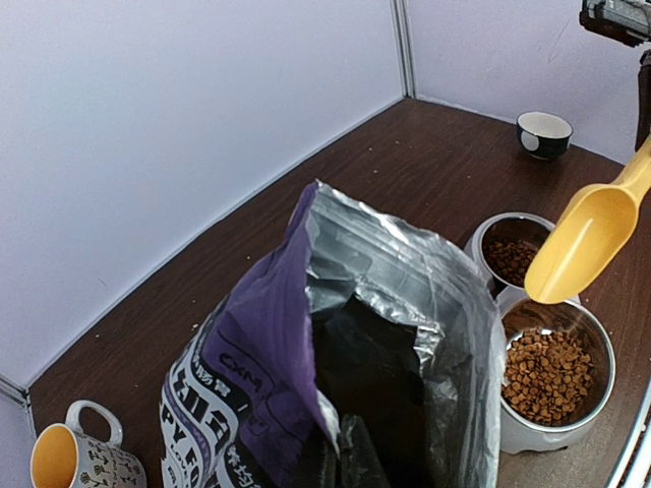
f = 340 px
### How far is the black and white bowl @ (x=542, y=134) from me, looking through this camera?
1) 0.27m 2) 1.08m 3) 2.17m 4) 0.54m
4) 0.54m

